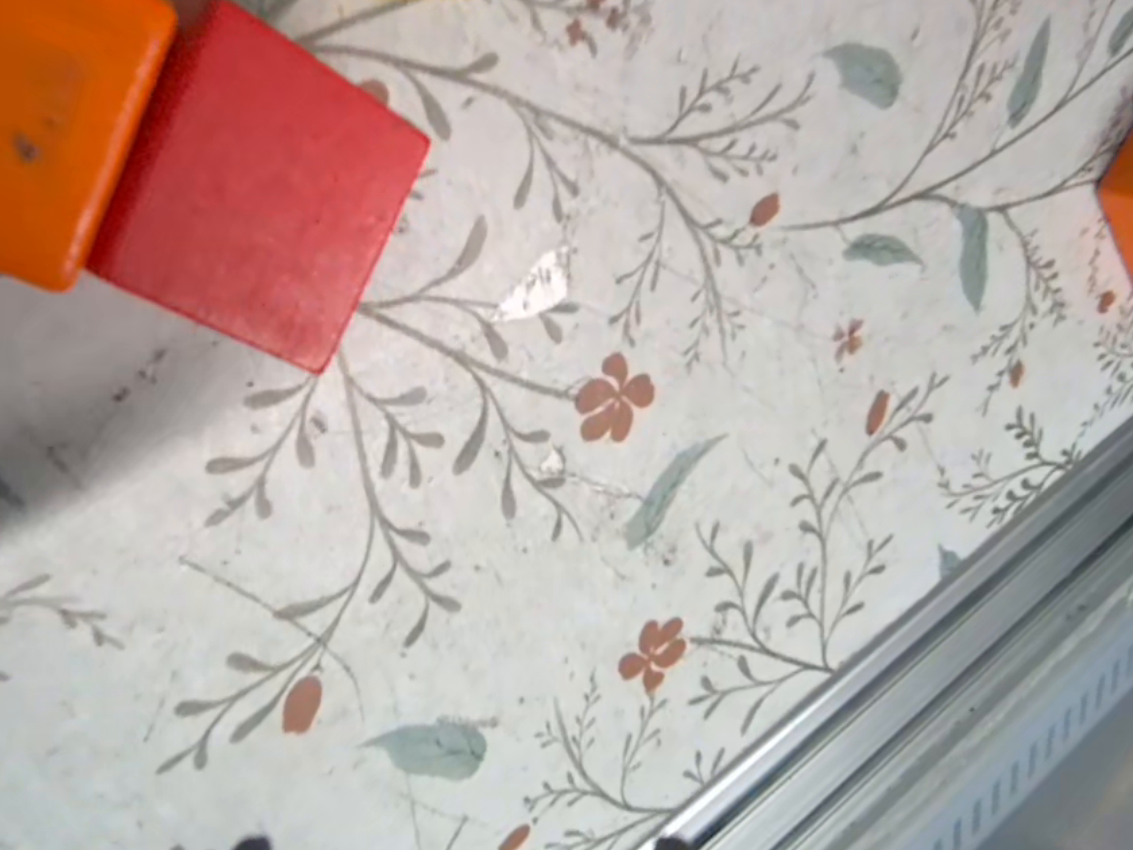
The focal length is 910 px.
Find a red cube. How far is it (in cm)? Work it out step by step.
Pixel: (260, 181)
Edges: (193, 320), (312, 56)
Span in the image = √((312 − 193)² + (320 − 56)²) = 290 px
Real span ≈ 2.9 cm
Depth = focal length × real span / span in the image = 910 × 2.9 / 290 = 9.1 cm
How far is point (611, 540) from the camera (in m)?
0.184
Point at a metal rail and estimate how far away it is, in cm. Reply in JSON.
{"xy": [983, 683], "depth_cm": 29.8}
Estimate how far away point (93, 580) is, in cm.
12.9
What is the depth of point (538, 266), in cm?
15.5
